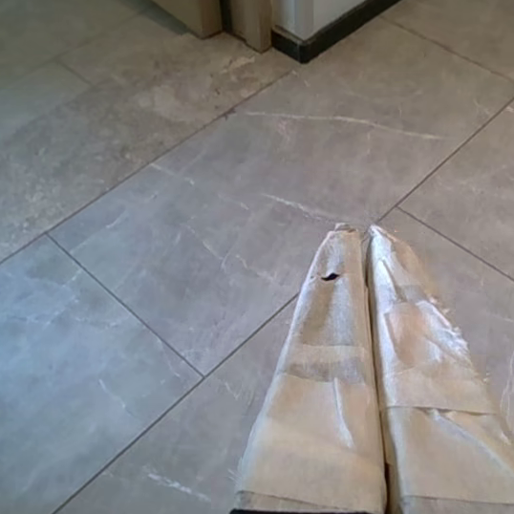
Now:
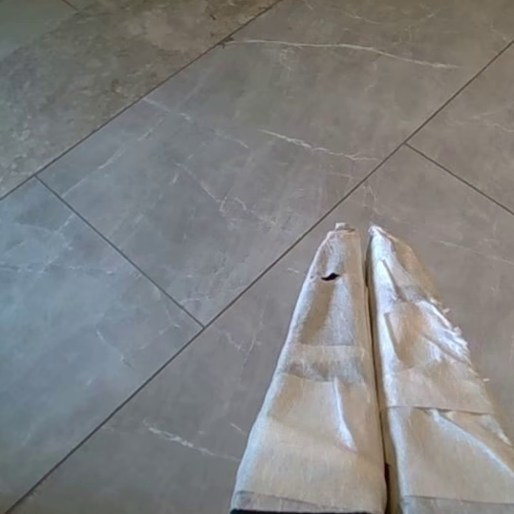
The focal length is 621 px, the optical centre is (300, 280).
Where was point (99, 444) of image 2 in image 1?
[99, 490]
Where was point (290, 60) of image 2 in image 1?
[289, 131]
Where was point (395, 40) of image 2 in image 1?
[386, 114]
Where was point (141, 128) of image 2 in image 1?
[148, 191]
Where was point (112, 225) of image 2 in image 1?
[117, 280]
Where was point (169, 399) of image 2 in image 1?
[168, 446]
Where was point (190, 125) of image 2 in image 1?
[194, 189]
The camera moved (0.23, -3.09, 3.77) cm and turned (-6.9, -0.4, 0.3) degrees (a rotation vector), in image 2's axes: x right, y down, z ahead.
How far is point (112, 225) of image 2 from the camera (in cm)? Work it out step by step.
Match in image 1: (117, 280)
Lens distortion: small
Without the rotation = (117, 280) rotated by (6.9, 0.4, -0.3) degrees = (120, 206)
Disparity in y = 206 − 225 = -19 px
Pixels from centre = 206 − 280 = -74 px
Depth = (focal length × move down − pixels from centre × move ahead) / disparity = (621 × (-3.09) − (-74) × 3.77) / (-19) = (-1918.89 − (-278.98)) / (-19) = -1639.91 / (-19) = 86.3 cm
